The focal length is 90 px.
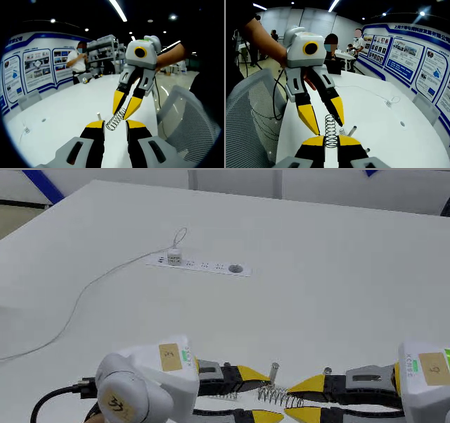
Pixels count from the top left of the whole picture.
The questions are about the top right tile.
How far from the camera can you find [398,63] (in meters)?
2.199

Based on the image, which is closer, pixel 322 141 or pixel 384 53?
pixel 322 141

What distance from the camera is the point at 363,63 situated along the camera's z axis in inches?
157.47

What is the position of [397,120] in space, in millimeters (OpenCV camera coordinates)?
(354, 200, 431)

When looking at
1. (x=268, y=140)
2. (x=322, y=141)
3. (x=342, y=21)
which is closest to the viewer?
(x=322, y=141)

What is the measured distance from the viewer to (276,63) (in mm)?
2702

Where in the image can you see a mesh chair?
[247,129]

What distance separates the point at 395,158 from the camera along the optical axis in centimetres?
20.6

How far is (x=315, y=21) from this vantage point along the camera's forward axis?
3.684 meters

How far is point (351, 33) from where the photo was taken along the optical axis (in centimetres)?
435.3

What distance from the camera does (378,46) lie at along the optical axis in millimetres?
3080

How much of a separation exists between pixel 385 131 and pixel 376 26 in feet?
13.683

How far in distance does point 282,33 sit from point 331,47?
4.102 meters

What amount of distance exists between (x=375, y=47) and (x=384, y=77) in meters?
1.305

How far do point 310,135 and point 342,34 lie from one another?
4895mm

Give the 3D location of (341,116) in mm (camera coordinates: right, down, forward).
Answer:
(6, 50, 138)

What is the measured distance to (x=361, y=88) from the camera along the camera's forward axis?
66.5 cm

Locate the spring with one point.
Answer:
(330,124)

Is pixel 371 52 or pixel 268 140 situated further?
pixel 371 52
